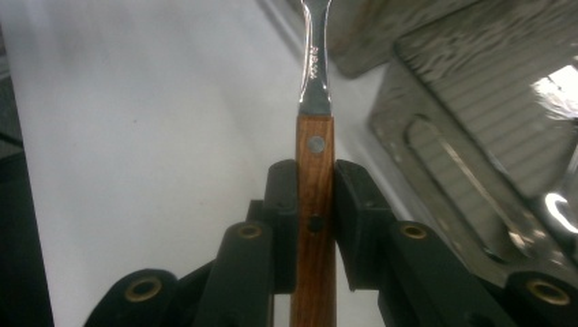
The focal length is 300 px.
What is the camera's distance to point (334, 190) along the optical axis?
0.090 m

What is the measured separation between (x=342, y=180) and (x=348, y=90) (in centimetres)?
15.8

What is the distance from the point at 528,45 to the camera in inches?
9.16

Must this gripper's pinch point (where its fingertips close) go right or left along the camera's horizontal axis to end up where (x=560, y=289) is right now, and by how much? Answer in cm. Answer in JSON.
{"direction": "right", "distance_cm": 4.0}

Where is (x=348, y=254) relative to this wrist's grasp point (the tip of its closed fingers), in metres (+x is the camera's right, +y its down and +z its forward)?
(0.006, 0.017, -0.037)

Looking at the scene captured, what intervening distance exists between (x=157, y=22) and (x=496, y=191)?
0.277 metres

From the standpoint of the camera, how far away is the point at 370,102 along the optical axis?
0.730ft

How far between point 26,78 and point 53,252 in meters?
0.150

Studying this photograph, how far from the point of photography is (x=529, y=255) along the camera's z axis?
0.410 ft

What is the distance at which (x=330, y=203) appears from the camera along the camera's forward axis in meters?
0.088

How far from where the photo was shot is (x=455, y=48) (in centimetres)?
19.0

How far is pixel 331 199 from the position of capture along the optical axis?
0.089 meters

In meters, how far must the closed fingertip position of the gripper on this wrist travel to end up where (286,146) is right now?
0.102

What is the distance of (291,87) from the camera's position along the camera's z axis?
229 mm

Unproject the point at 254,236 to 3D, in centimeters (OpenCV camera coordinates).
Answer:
(-0.7, 1.6, 6.5)

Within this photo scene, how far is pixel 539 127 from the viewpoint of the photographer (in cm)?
20.9

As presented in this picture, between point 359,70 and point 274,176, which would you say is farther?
point 359,70

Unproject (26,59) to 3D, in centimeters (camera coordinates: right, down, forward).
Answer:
(-22.0, -8.8, 24.7)

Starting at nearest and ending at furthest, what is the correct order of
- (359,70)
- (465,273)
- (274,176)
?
(465,273) < (274,176) < (359,70)

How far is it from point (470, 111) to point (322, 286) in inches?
7.60

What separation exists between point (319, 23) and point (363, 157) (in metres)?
0.125

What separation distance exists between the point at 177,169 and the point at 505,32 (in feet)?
0.820

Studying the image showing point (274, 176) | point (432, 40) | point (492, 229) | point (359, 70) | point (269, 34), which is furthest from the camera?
point (269, 34)

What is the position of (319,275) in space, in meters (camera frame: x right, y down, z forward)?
(0.009, 0.033, 0.086)

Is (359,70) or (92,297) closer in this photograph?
(92,297)

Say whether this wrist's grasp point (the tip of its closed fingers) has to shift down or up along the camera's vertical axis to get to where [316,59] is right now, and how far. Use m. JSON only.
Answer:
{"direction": "up", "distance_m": 0.040}
